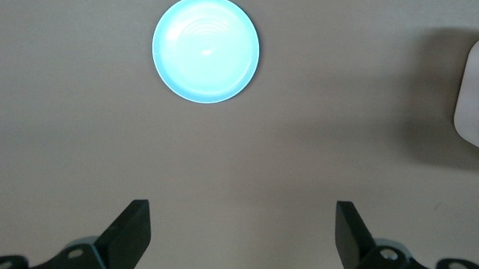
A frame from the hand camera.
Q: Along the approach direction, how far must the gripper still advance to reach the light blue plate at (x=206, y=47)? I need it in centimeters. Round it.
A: 41 cm
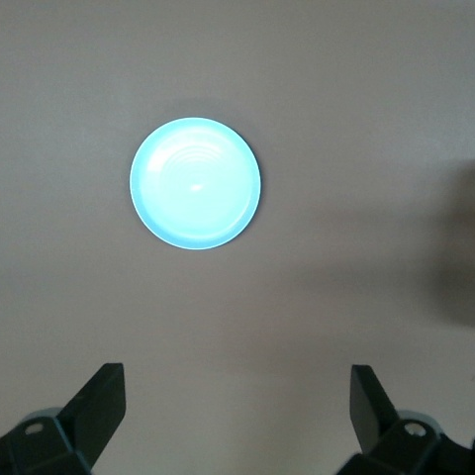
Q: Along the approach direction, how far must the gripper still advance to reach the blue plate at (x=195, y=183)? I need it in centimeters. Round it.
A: 40 cm
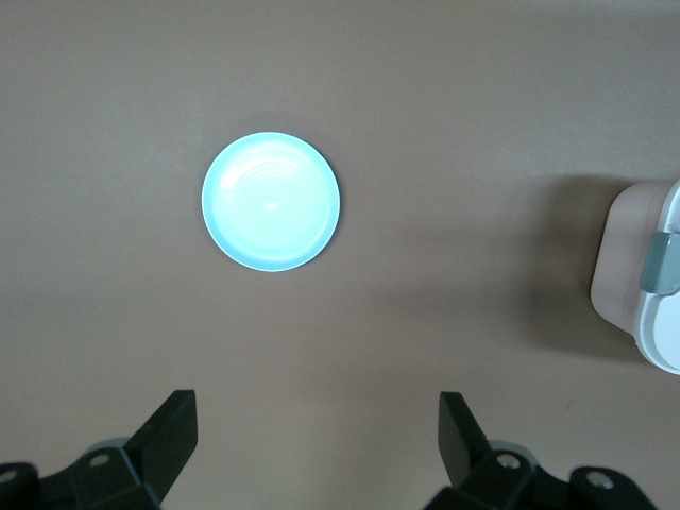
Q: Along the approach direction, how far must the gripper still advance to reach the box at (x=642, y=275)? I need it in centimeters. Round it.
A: 28 cm
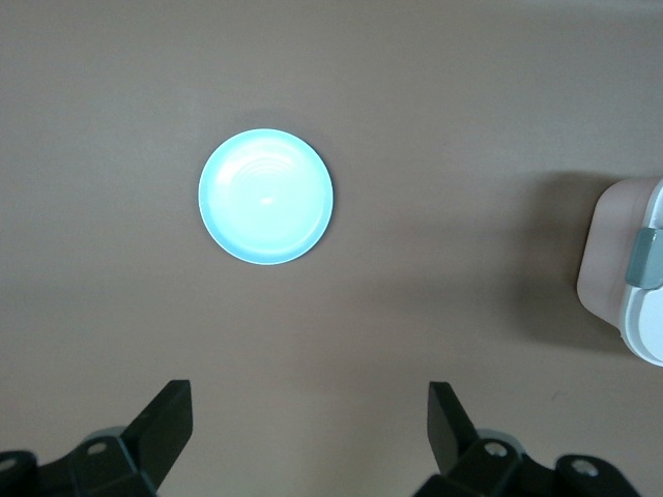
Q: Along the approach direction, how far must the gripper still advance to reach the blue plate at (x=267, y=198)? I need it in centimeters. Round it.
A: 41 cm
